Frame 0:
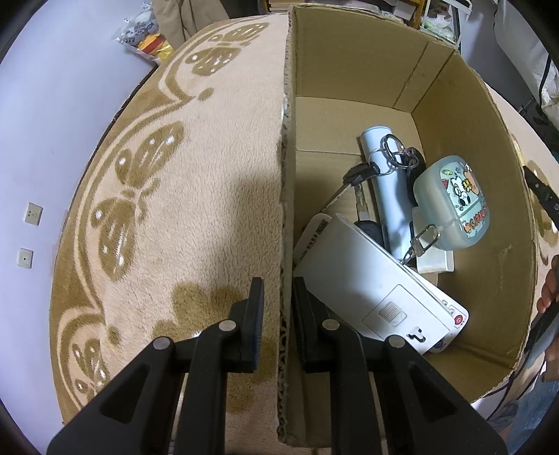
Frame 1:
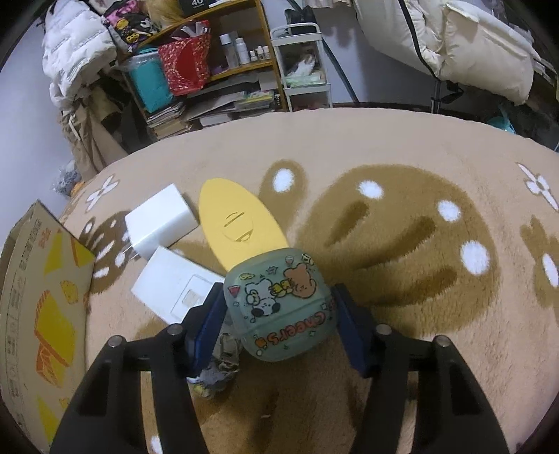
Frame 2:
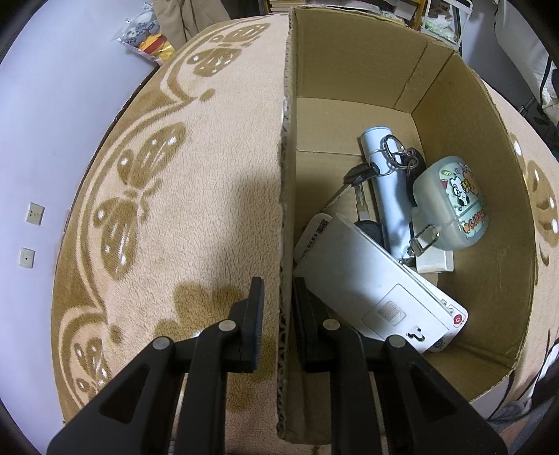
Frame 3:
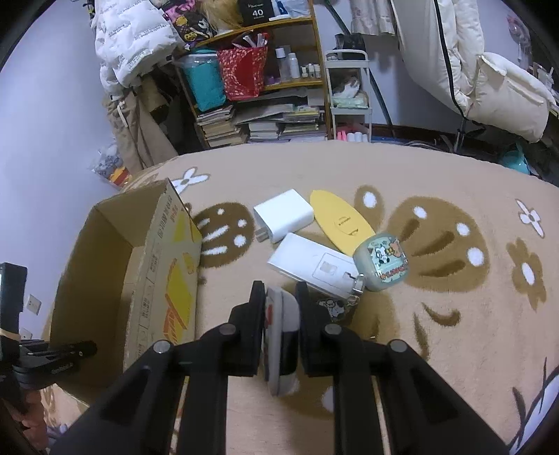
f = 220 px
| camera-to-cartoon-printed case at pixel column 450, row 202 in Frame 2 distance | 9.2 centimeters. |
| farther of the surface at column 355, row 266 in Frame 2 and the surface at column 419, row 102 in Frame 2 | The surface at column 419, row 102 in Frame 2. |
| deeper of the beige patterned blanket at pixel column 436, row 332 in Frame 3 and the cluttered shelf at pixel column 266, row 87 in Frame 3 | The cluttered shelf. |
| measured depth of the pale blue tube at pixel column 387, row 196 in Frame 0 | 14.6 centimeters. |
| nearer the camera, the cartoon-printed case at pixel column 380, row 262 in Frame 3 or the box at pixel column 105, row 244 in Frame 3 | The cartoon-printed case. |
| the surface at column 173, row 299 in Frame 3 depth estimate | 18.6 centimeters. |
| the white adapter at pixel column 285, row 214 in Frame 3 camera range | 26.3 centimeters. |
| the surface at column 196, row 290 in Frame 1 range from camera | 13.7 centimeters. |
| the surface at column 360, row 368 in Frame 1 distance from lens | 6.2 centimeters. |
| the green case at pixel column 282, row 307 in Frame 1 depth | 9.7 centimeters. |
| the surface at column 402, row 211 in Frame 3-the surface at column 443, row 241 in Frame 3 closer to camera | The surface at column 443, row 241 in Frame 3. |
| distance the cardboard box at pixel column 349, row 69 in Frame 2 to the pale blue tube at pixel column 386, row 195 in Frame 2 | 11.9 centimeters. |
